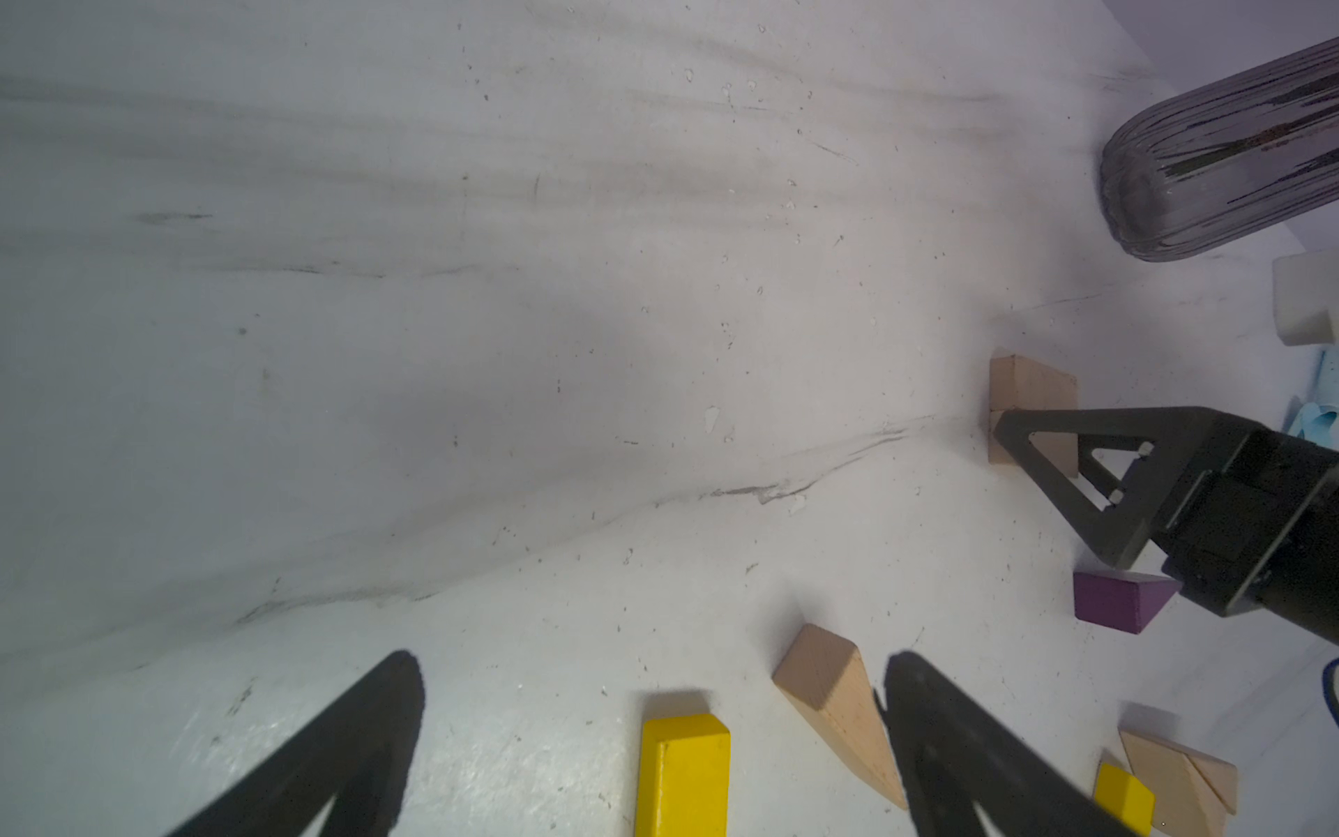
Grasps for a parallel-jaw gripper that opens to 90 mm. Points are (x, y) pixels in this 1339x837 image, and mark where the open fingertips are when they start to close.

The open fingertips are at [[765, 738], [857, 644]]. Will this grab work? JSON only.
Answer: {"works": true}

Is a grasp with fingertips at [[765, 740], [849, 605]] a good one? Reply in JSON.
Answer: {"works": true}

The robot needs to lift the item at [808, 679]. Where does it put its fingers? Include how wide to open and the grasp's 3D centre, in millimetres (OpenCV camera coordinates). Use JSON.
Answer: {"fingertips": [[825, 587], [831, 816]], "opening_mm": 84, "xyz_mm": [70, 111, 195]}

